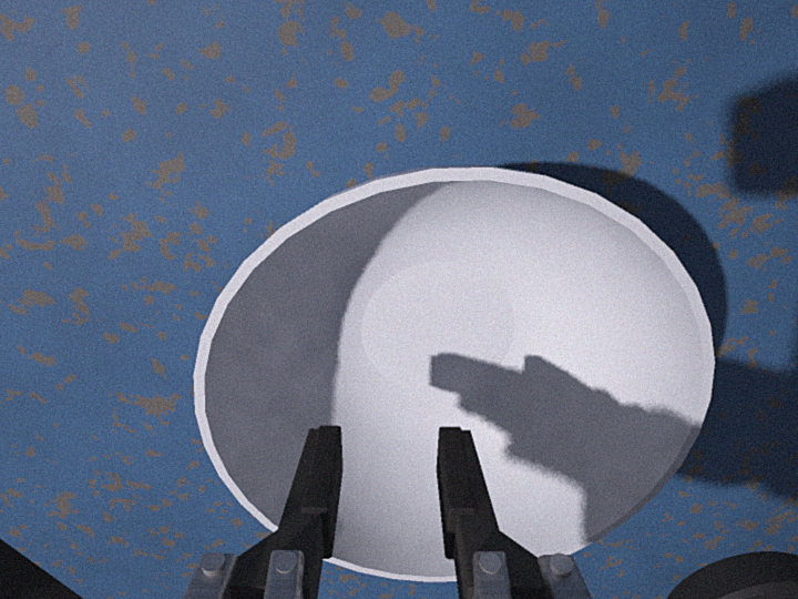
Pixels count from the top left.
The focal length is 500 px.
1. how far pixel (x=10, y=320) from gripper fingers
6.5 in
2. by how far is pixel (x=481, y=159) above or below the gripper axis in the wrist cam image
2.9 in up
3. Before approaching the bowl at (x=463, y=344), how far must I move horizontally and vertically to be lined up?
1.2 in right, 0.0 in up
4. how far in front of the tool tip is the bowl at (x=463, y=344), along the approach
2.3 in
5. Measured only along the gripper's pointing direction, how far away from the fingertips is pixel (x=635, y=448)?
0.8 in
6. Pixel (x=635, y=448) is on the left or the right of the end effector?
right
